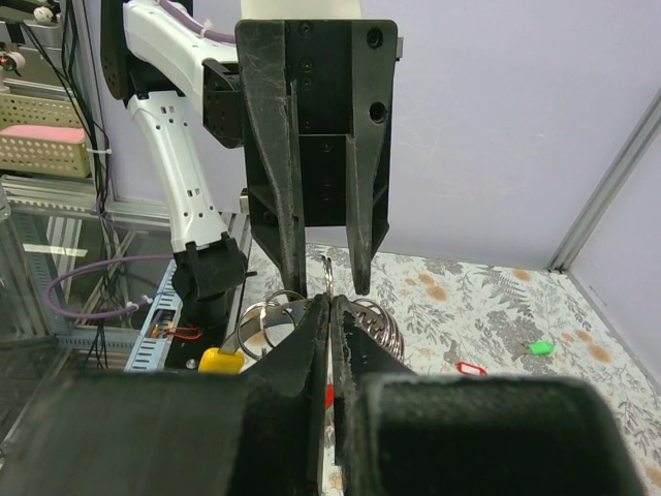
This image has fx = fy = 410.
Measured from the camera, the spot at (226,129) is 12.4 inches away.
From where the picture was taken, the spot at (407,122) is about 29.5 inches away.
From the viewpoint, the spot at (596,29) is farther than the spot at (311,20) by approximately 19.2 inches.
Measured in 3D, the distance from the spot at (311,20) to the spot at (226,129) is 6.1 inches.
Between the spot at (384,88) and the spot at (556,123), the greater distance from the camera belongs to the spot at (556,123).
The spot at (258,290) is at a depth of 27.0 inches.
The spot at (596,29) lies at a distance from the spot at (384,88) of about 28.0 inches.
